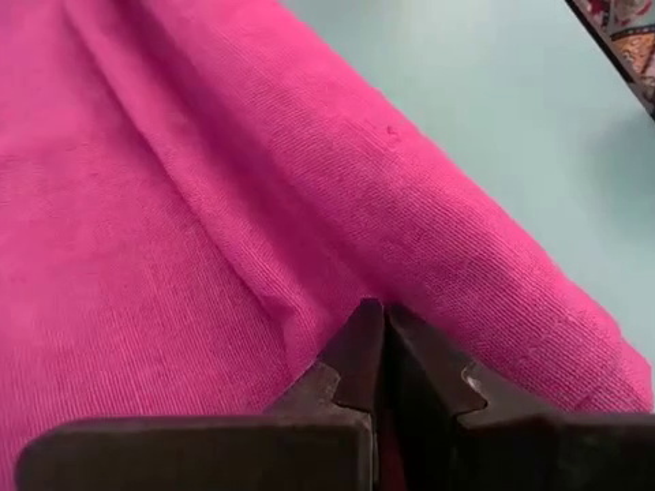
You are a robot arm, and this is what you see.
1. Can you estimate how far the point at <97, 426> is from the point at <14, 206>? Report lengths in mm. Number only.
131
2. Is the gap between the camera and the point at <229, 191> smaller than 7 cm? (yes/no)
no
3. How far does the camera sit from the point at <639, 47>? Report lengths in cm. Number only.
18.9
